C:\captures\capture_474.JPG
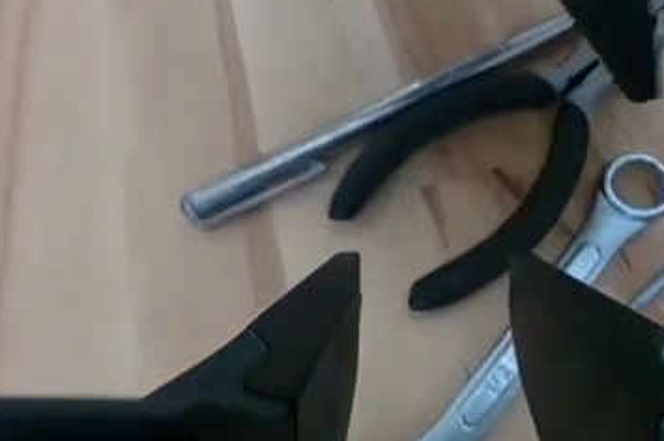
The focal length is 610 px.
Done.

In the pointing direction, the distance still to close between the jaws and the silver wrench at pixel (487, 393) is three centimetres.
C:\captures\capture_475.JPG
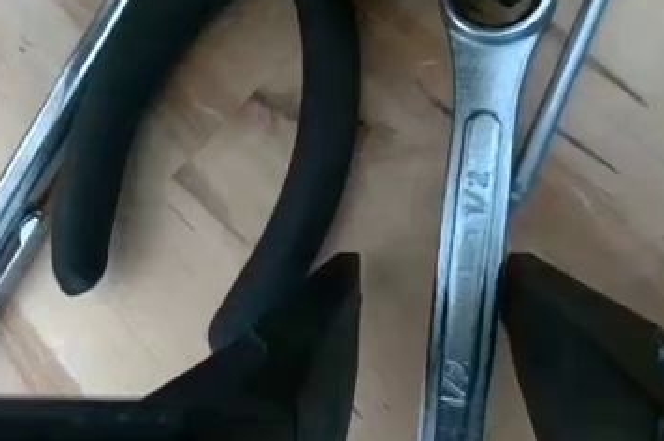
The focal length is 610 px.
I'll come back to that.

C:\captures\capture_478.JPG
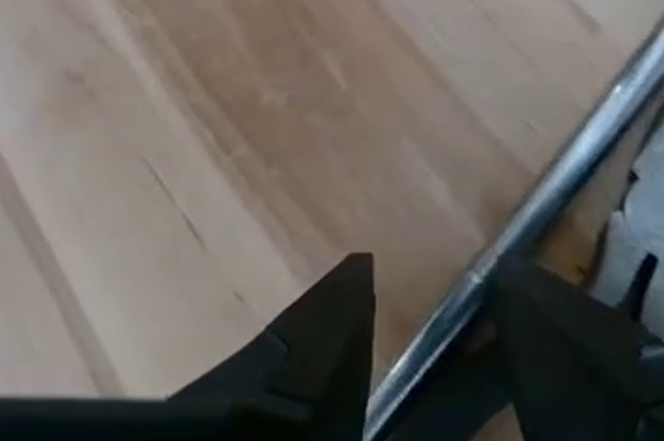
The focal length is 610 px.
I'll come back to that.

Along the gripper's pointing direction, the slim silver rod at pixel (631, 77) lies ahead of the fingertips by two centimetres.
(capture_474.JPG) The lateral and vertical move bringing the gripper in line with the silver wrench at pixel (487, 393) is two centimetres right and five centimetres down.
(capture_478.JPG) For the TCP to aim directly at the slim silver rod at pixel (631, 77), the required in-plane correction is four centimetres right and three centimetres up.
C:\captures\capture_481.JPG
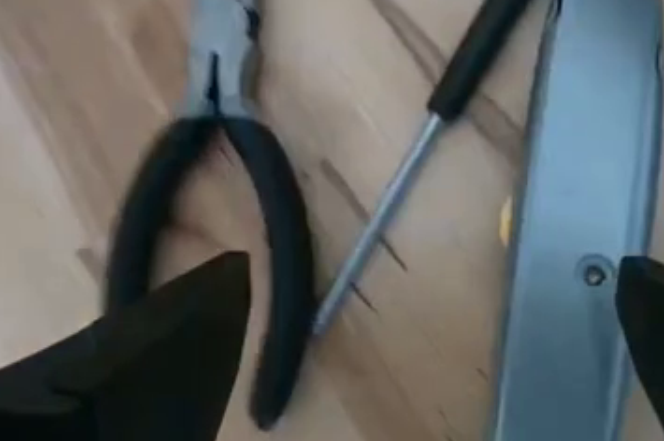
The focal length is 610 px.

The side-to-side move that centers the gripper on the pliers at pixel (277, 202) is four centimetres left.
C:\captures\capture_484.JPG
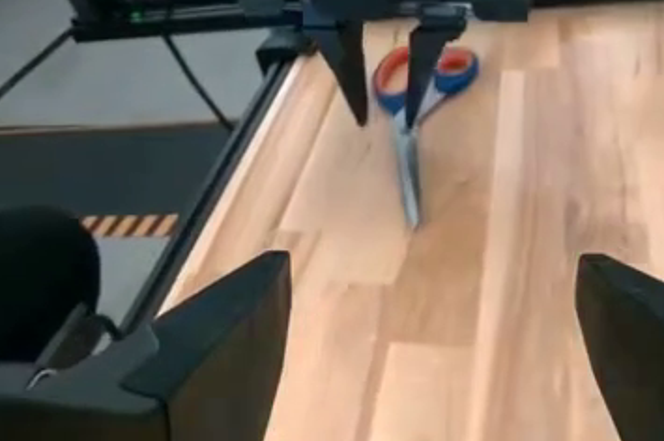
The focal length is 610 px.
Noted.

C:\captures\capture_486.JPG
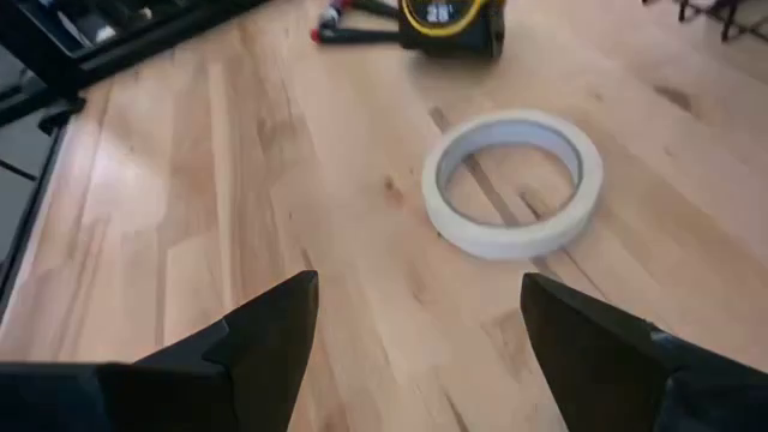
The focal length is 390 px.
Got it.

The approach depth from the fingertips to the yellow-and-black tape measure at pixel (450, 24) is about twenty-two centimetres.
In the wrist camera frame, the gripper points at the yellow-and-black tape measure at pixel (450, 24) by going up.
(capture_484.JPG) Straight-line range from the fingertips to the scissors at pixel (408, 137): thirty-one centimetres.
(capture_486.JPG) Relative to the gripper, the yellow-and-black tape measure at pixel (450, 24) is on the right.
